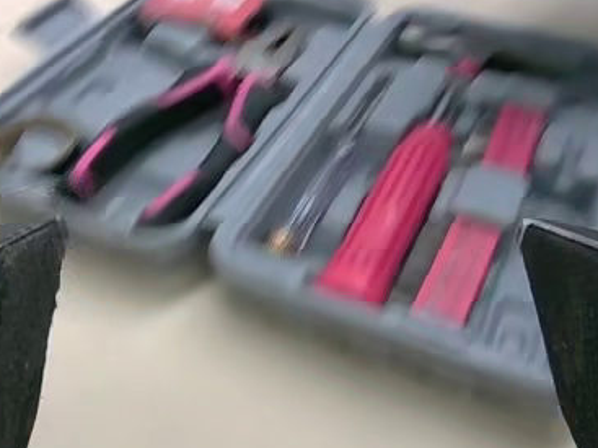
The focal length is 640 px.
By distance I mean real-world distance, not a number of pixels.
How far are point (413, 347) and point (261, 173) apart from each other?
0.096m

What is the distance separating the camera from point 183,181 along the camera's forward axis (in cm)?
24.7

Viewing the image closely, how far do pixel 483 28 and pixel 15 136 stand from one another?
223 mm

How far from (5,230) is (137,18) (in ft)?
0.908

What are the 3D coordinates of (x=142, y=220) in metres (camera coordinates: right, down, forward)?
(-0.058, -0.001, 0.236)

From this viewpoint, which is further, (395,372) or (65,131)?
(65,131)

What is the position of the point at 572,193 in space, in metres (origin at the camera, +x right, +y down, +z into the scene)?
(0.106, -0.012, 0.253)

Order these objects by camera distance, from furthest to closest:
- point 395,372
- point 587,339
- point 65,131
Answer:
point 65,131 → point 395,372 → point 587,339

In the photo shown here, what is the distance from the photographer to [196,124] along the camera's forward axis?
0.285 m

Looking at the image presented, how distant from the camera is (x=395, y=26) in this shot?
0.325 metres

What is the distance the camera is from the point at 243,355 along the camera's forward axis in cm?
20.3

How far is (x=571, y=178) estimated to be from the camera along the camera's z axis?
0.855ft

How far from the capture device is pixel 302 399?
0.621 feet

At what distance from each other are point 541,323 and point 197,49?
0.845 feet

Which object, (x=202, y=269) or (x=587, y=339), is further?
(x=202, y=269)

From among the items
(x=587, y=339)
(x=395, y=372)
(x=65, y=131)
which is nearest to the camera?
(x=587, y=339)

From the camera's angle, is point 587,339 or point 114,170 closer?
point 587,339

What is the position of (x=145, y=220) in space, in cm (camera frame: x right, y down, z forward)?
(-5.7, -0.1, 23.5)

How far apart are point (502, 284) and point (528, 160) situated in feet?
0.215

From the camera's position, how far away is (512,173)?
25.4 centimetres

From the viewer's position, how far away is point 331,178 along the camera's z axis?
253mm

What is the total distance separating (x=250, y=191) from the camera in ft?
0.785

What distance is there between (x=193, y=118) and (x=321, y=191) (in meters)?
0.075
